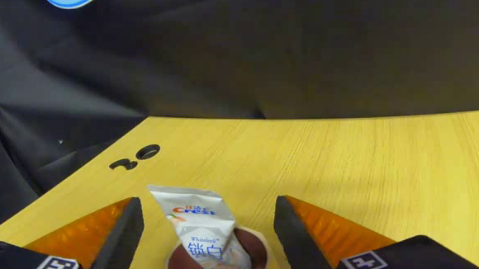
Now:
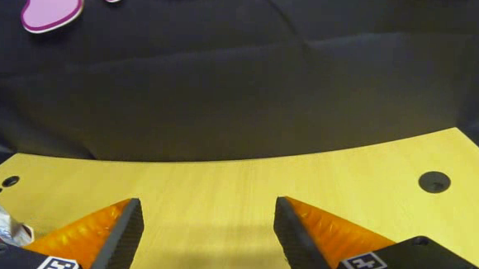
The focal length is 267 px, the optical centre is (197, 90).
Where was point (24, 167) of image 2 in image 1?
[164, 133]
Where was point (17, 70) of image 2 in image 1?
out of view
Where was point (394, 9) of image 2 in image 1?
out of view
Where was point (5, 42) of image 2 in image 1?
out of view
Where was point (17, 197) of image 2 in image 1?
[162, 170]
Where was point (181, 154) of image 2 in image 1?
[389, 109]
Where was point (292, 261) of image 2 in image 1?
on the gripper
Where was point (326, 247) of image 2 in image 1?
on the gripper
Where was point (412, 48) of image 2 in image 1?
out of view
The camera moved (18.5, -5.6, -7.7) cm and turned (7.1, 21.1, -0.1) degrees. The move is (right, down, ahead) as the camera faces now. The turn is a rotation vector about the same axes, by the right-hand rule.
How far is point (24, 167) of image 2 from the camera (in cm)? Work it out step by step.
Same point in image 1: (164, 133)
Lens distortion: too large to triangulate
Depth by eye ≈ 58.3 cm
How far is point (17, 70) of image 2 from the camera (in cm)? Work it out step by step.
Same point in image 1: out of view, so can't triangulate
Depth by eye ≈ 40.3 cm
